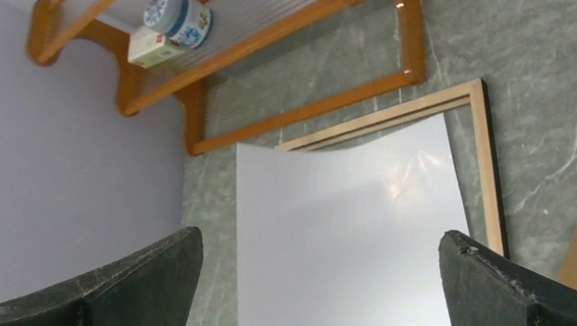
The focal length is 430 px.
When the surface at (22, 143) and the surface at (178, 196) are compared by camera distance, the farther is the surface at (178, 196).
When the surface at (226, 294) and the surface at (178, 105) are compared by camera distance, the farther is the surface at (178, 105).
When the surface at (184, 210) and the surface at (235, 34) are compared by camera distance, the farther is the surface at (184, 210).
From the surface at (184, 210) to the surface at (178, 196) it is 1.8 inches.
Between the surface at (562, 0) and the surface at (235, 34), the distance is 15.7 inches.
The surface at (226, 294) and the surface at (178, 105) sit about 16.7 inches from each other.
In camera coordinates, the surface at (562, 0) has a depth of 17.2 inches.
